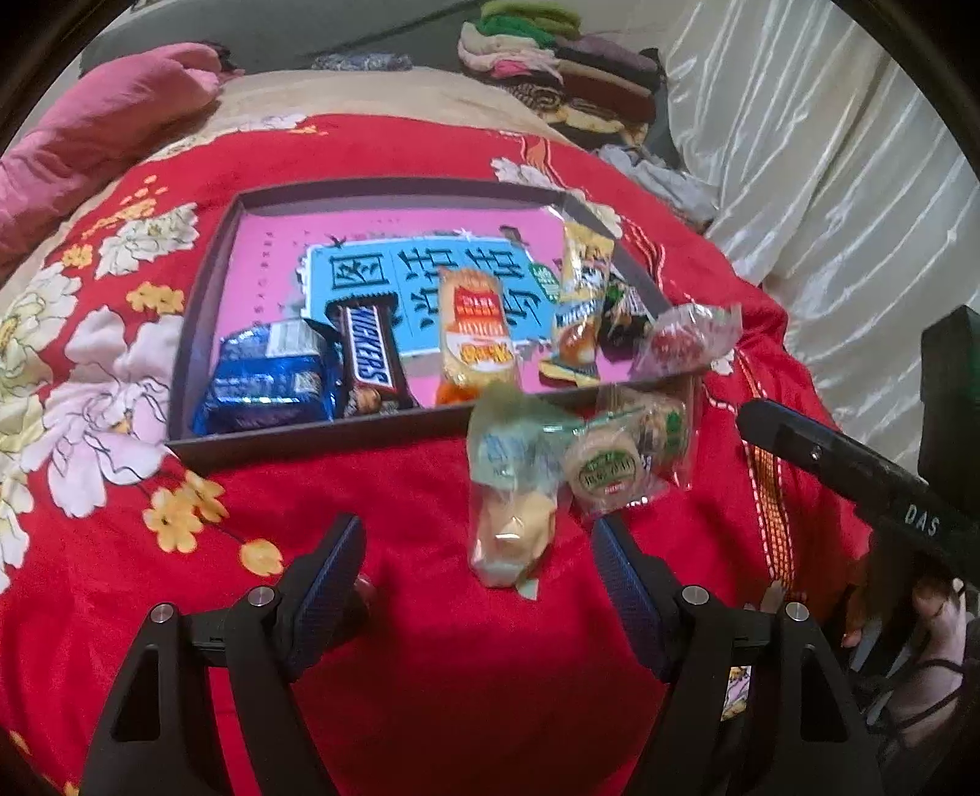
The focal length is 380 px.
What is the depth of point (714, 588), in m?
0.17
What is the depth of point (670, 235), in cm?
37.1
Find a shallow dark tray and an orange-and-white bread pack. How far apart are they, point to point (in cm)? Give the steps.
Shallow dark tray: at (203, 342), depth ~ 15.7 cm
Orange-and-white bread pack: at (474, 334), depth ~ 18.4 cm
Difference in the image plane ~ 14.4 cm
Depth difference = 18.4 - 15.7 = 2.7 cm
Total distance = sqrt(difference in the image plane**2 + depth difference**2) = sqrt(14.4**2 + 2.7**2) = 14.7 cm
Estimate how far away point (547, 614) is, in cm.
15.0
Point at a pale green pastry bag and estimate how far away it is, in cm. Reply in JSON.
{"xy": [511, 482], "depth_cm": 14.5}
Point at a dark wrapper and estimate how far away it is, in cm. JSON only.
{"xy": [624, 312], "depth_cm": 22.3}
